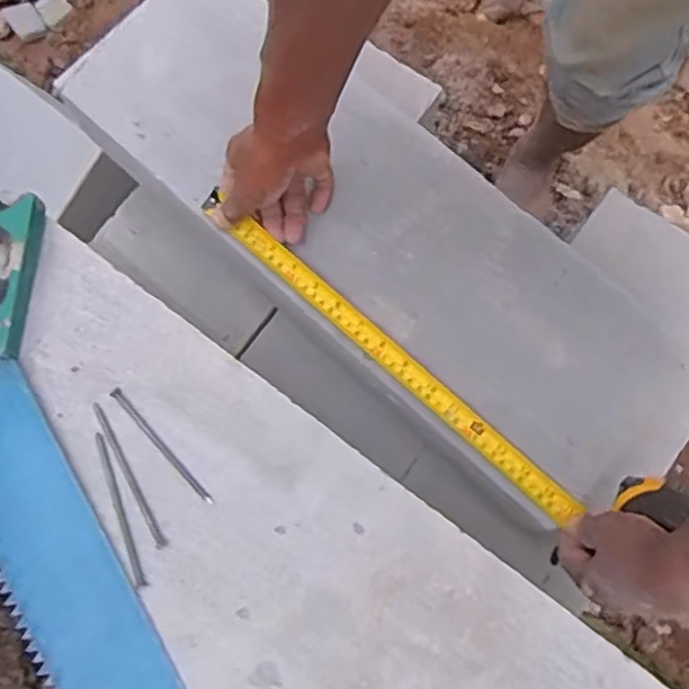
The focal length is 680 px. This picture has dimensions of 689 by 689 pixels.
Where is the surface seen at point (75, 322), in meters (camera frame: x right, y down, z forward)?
(-0.192, -0.016, 0.482)

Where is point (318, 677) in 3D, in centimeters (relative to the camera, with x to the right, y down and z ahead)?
(-1.7, 21.2, 42.7)

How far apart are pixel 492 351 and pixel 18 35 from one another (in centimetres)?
104.9

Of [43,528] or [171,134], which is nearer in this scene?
[43,528]

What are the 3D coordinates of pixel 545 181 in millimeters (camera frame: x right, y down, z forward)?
(297, -240, 1010)

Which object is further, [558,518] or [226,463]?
[558,518]

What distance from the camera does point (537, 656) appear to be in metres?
0.430

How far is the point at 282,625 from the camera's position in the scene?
17.07 inches

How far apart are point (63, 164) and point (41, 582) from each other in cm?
77.3

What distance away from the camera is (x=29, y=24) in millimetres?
1162

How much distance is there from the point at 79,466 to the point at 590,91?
578 mm

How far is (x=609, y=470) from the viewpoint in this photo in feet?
1.901

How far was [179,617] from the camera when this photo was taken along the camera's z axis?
433 millimetres

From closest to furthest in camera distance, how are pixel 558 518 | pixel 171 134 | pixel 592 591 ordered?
pixel 592 591 → pixel 558 518 → pixel 171 134

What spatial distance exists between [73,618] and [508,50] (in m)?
1.027

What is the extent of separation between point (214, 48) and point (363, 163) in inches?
7.04

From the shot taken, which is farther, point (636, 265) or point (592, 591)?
point (636, 265)

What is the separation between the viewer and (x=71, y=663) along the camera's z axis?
0.427 meters

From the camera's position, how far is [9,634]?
2.294ft

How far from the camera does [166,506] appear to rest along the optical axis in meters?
0.451

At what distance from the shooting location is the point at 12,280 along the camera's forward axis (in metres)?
0.466

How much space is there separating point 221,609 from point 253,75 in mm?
464

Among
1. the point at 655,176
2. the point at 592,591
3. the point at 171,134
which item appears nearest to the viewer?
the point at 592,591
